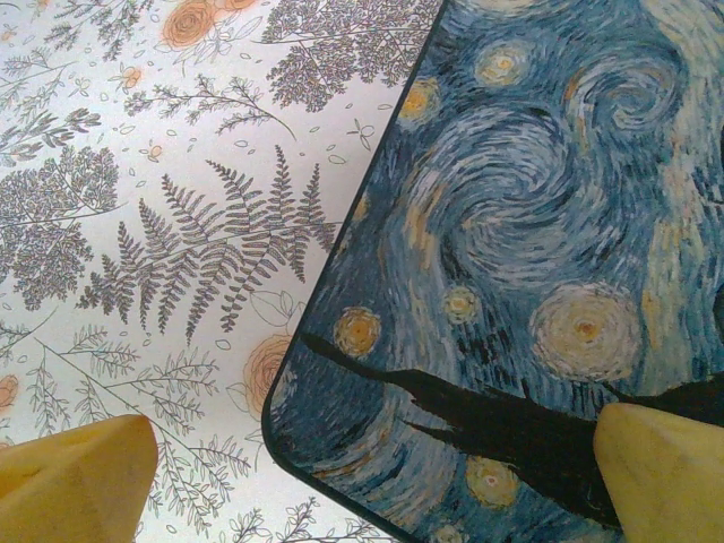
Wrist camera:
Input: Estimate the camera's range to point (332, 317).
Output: 11.7 cm.
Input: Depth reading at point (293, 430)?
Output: 11.2 cm.
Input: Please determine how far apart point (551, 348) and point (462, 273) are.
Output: 2.7 cm.
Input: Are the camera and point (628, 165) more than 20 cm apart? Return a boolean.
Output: False
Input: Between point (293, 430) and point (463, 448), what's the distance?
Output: 4.3 cm.
